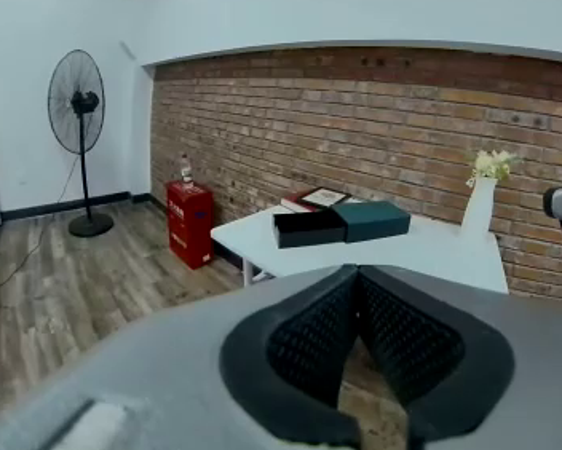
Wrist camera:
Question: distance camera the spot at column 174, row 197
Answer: That's 173.1 centimetres.

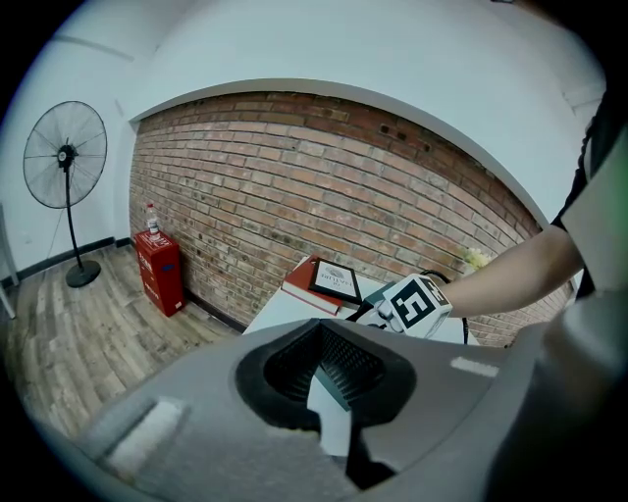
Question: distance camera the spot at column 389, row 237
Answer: That's 59.7 centimetres.

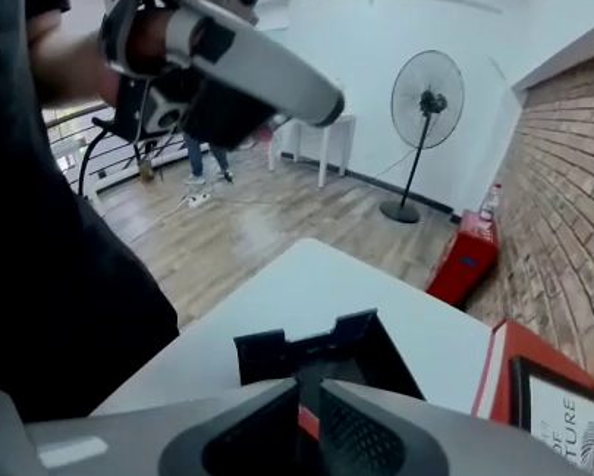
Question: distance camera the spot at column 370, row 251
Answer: That's 161.7 centimetres.

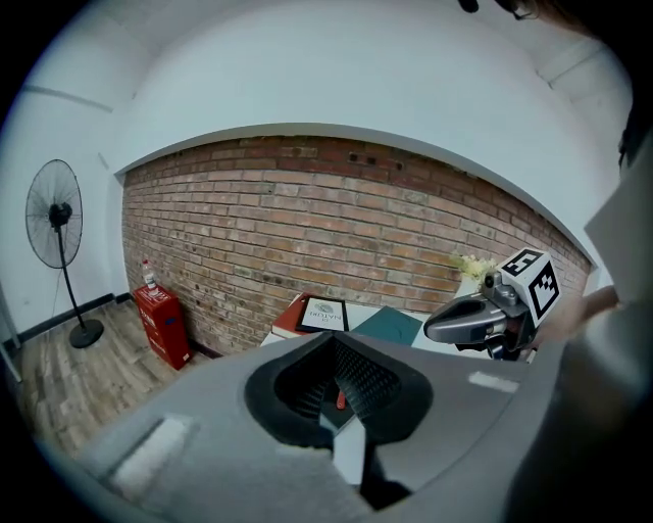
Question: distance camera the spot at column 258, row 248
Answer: That's 69.7 centimetres.

